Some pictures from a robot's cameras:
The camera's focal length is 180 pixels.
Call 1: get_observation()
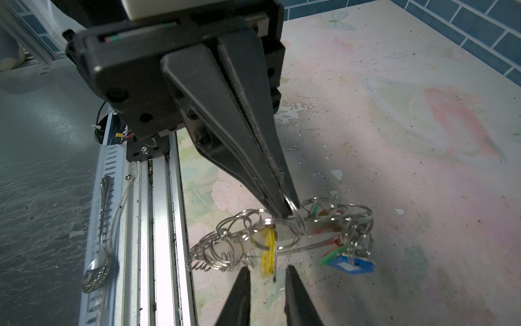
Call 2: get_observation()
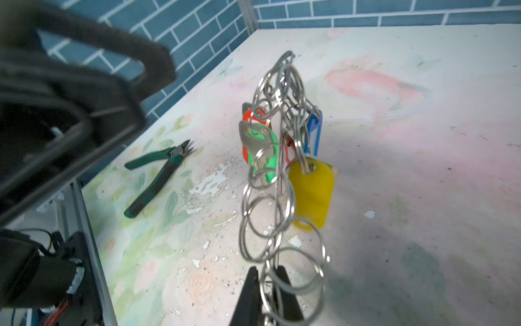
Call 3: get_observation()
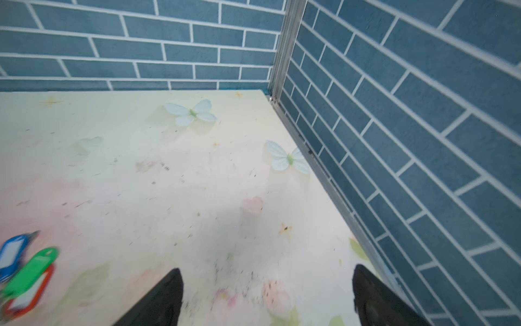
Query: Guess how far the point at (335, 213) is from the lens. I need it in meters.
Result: 0.345 m
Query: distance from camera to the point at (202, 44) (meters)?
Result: 0.431 m
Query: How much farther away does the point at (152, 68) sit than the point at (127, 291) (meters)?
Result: 0.214 m
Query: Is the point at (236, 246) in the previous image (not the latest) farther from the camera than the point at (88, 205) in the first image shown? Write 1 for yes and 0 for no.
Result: 0
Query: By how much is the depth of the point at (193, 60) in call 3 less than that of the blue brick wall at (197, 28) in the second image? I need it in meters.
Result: 0.120 m
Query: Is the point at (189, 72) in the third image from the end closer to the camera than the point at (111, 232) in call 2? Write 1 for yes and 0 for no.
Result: 1
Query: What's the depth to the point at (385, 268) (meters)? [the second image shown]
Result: 0.188 m
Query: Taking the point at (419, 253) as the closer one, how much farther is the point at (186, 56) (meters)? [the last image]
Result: 0.134 m
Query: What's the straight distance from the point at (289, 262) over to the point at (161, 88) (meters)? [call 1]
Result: 0.233 m
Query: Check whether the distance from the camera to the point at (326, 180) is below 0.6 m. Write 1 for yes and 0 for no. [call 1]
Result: 1
